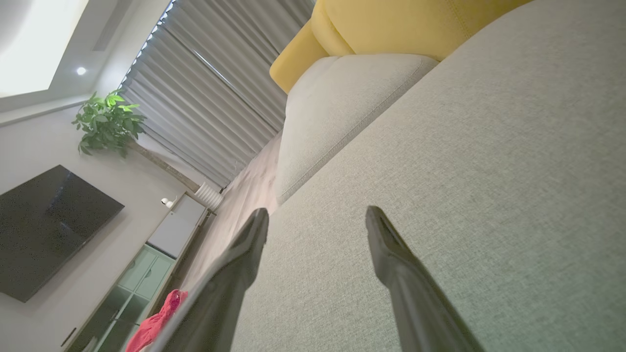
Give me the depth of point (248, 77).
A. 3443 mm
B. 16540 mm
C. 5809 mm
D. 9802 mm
A
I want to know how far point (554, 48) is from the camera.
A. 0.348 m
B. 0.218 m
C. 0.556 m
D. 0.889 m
B
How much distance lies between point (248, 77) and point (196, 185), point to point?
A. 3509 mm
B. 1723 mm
B
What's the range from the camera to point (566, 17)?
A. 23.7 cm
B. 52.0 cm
A
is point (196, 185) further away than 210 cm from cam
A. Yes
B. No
A
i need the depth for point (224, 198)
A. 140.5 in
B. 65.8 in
A
